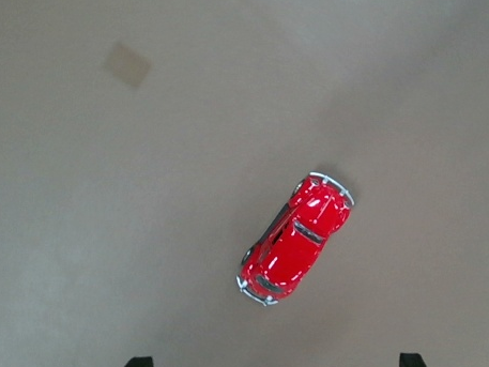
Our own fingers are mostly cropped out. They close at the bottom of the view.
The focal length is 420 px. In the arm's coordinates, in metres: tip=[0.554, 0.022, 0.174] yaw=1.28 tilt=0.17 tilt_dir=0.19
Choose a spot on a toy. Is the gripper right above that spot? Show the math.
Toy: at (276, 263)
Spot straight below the gripper: (275, 241)
Offset right in the picture ~ 0.001 m
Offset up in the picture ~ -0.017 m
Picture right, in the arm's axes = (cos(yaw), sin(yaw)) = (cos(1.28), sin(1.28)) = (0.287, 0.958)
Picture up, in the arm's axes = (-sin(yaw), cos(yaw)) = (-0.958, 0.287)
Move = offset right * picture right + offset up * picture up = 0.001 * (0.287, 0.958) + (-0.017) * (-0.958, 0.287) = (0.017, -0.004) m
Goal = tip + move = (0.554, 0.022) + (0.017, -0.004) = (0.571, 0.018) m
Distance to move = sqrt(0.017**2 + (-0.004)**2) = 0.017 m
Lined up (within 0.02 m)? 0.017 < 0.02, so yes
